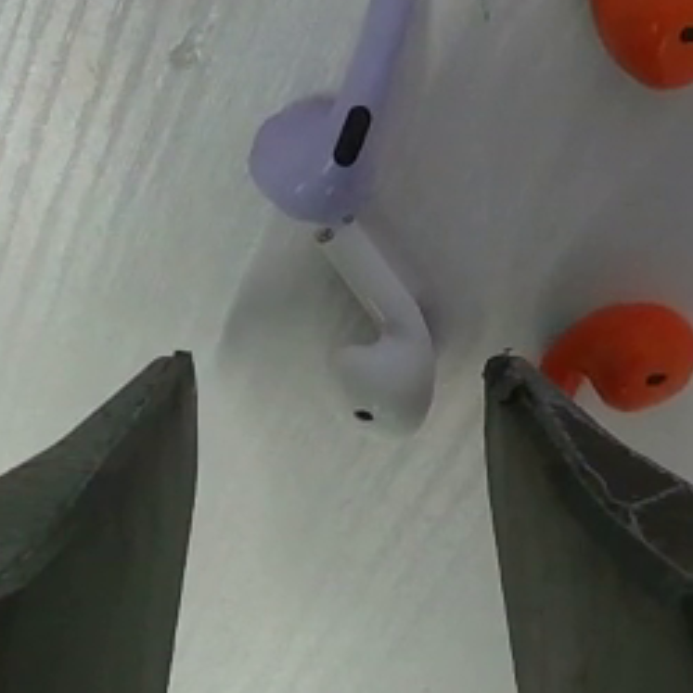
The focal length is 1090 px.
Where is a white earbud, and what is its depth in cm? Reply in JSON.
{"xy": [388, 374], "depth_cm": 15.2}
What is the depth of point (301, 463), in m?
0.167
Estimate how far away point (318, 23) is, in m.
0.143
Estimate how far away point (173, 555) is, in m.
0.124
